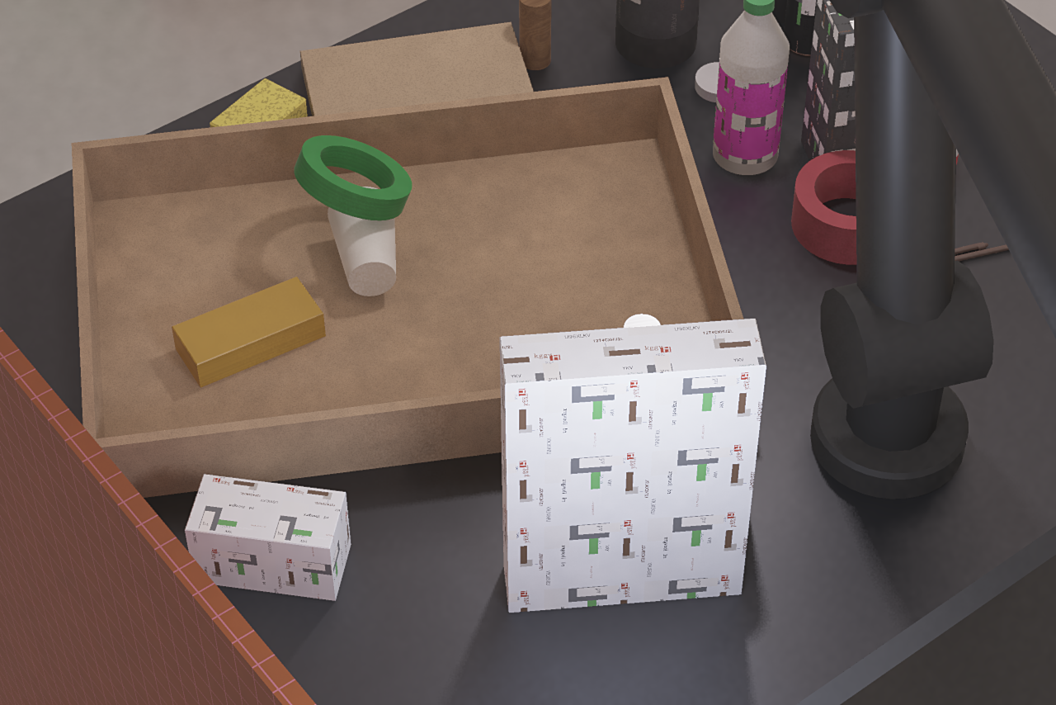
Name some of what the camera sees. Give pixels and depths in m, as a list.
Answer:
- box (415, 70): 2.398 m
- cup (365, 252): 2.166 m

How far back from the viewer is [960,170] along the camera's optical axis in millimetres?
2328

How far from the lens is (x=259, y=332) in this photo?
6.986 feet

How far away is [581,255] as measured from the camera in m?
2.24

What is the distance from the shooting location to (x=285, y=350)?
2.15m

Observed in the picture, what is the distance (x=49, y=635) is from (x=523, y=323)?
59.2cm

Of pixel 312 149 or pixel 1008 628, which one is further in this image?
pixel 312 149

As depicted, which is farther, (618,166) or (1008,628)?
(618,166)

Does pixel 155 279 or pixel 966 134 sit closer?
pixel 966 134

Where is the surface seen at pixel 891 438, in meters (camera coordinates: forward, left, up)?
(2.017, -0.321, -0.076)

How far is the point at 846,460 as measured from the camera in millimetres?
2024

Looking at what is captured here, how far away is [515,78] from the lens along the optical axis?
2.39m

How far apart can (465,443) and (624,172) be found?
405mm

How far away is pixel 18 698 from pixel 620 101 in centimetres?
100.4

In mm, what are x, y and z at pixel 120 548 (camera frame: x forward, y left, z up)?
(1894, 339, -163)

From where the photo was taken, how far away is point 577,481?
6.011ft

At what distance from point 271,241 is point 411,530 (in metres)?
0.39

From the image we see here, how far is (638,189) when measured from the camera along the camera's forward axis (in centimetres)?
230.6
